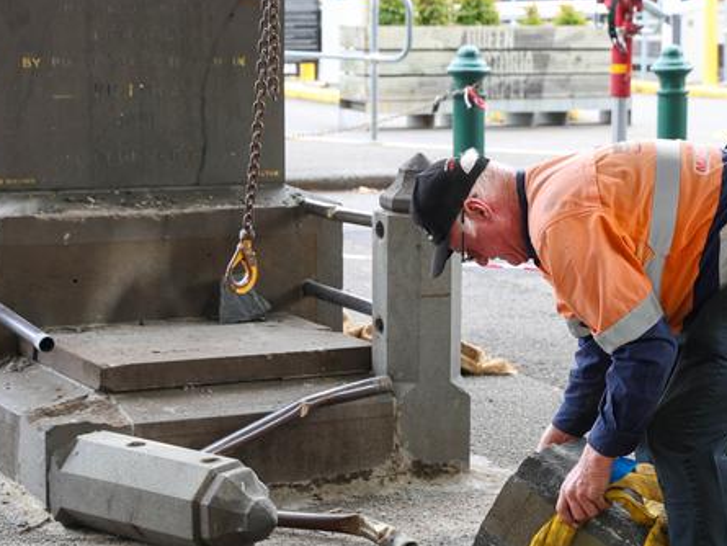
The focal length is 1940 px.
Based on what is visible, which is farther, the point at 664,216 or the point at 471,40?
the point at 471,40

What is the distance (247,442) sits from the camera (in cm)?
639

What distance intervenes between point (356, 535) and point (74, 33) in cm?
229

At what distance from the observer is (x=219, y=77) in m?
7.47

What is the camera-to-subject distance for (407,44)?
718 inches

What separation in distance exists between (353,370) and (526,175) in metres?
2.33

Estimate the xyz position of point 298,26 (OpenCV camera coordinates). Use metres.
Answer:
(-0.81, -3.05, 24.07)

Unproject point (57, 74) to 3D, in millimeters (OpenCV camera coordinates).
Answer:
(-1131, -735, 7182)

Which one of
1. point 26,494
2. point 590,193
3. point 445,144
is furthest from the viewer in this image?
point 445,144

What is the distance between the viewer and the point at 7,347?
23.5 ft

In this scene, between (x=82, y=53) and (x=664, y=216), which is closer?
(x=664, y=216)

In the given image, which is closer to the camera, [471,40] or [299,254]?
[299,254]

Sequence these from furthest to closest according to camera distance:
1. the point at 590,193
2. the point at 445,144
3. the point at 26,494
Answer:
1. the point at 445,144
2. the point at 26,494
3. the point at 590,193

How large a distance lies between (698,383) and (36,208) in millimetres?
3207

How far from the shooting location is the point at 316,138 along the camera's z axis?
19.6 m

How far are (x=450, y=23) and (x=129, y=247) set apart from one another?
1436 cm

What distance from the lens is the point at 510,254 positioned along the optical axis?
4.73 metres

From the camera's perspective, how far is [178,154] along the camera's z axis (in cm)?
746

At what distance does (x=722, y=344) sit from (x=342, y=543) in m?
1.81

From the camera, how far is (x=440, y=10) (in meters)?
21.2

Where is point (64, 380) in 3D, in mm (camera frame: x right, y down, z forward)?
(-1049, 375, 6785)

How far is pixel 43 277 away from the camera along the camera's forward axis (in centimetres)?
715

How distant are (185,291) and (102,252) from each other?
0.39 meters
